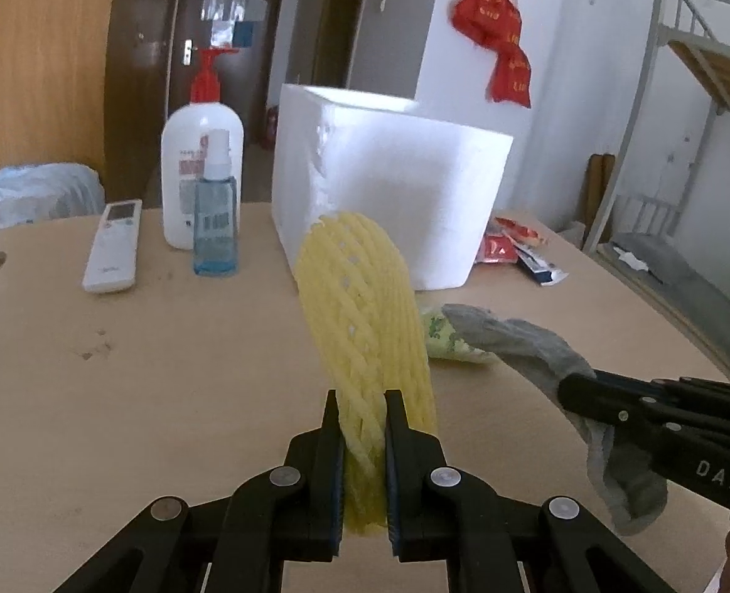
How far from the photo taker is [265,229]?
16.63 inches

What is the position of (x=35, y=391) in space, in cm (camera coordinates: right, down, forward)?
(-22.3, 6.3, 18.4)

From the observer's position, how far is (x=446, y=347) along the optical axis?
0.910 ft

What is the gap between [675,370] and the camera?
0.337 meters

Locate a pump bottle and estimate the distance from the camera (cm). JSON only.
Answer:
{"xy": [199, 167], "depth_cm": 31.5}

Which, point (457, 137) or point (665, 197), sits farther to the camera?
point (665, 197)

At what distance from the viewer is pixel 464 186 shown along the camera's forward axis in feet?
1.018

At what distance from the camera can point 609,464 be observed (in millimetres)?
143

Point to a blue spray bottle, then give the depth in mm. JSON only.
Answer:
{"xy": [216, 217], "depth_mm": 308}

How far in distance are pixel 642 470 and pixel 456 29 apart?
1729 mm

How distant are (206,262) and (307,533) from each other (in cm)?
30.0

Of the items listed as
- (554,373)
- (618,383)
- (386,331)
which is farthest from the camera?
(554,373)

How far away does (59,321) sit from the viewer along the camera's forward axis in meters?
0.243

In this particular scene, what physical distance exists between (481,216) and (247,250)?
0.232 m

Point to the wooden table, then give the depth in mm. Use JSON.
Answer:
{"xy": [46, 399], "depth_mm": 183}

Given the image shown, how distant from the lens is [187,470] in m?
0.178

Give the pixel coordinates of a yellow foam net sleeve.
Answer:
(363, 330)

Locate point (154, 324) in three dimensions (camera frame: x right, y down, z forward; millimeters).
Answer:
(-162, 21, 266)

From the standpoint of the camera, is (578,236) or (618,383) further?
(578,236)

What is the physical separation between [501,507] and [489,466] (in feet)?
0.556

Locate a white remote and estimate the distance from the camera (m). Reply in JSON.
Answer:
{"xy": [111, 253], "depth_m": 0.301}

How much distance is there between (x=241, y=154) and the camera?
34.2cm
